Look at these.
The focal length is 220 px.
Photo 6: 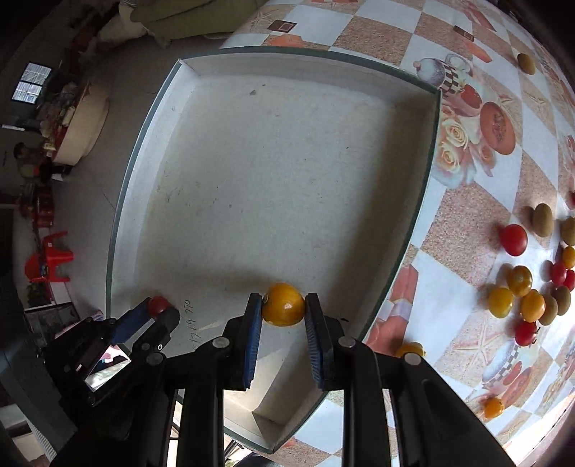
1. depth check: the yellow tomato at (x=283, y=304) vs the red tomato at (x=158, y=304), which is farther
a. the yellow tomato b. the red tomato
b
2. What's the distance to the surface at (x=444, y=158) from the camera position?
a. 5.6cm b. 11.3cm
b
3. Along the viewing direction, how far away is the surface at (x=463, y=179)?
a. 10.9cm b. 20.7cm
a
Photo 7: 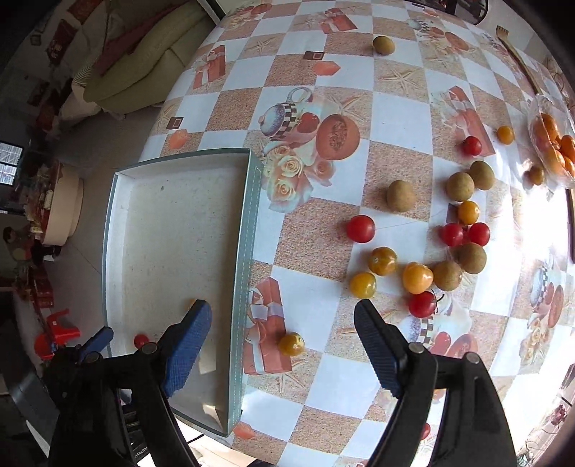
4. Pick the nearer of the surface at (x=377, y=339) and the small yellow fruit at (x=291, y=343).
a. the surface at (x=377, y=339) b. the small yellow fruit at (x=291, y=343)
a
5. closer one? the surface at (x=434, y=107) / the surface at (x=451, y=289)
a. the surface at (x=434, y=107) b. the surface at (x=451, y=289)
b
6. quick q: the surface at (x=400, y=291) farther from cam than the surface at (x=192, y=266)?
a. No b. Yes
a
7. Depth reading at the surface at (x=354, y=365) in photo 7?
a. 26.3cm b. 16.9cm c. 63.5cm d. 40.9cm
b
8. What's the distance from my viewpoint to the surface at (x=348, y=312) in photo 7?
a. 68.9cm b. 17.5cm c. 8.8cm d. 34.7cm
b
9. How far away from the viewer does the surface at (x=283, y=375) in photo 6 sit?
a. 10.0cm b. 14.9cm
b
